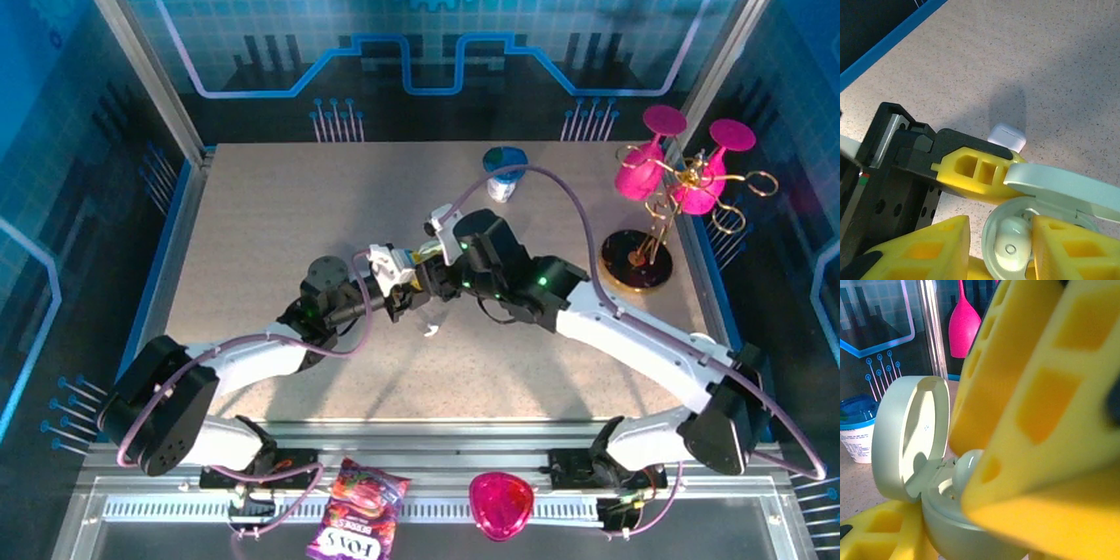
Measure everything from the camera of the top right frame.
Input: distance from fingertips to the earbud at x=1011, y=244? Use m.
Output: 0.008 m
